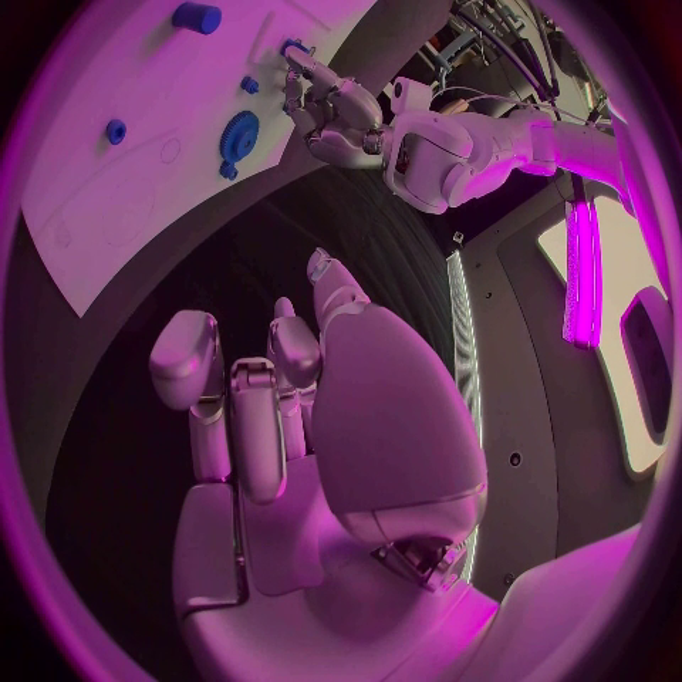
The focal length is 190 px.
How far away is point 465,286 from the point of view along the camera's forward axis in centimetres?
206.9

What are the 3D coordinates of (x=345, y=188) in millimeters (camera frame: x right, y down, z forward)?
(74, -885, 1221)

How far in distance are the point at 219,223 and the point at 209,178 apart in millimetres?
118

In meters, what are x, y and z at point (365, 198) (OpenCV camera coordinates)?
(0.248, -0.940, 1.403)

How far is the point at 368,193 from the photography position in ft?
4.861

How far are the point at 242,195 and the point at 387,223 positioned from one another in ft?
4.853

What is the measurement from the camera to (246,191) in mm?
304

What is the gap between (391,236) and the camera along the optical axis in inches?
57.79

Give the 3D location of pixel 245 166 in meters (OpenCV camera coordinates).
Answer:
(-0.144, -0.221, 0.236)

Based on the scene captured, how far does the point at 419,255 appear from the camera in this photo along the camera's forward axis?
1.798 meters

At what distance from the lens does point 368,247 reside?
3.732 ft

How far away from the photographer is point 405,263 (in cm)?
147.3

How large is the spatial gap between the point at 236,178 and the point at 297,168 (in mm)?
261

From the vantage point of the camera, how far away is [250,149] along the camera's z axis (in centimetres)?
19.2

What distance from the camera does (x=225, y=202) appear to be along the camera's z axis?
267 millimetres

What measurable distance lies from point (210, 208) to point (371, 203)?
1.504 m
